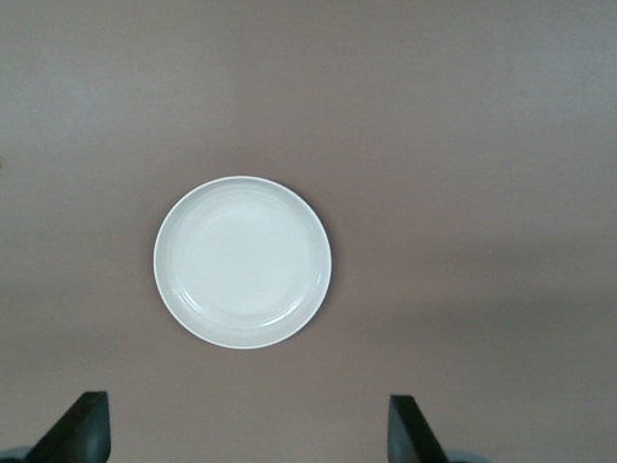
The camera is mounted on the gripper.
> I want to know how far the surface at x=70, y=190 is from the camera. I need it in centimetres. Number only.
53.4
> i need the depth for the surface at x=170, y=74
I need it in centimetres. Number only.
51.5
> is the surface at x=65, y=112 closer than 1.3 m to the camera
Yes.
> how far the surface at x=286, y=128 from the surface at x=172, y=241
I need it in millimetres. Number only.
181
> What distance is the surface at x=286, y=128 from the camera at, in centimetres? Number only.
52.7
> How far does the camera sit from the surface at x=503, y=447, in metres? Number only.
0.592
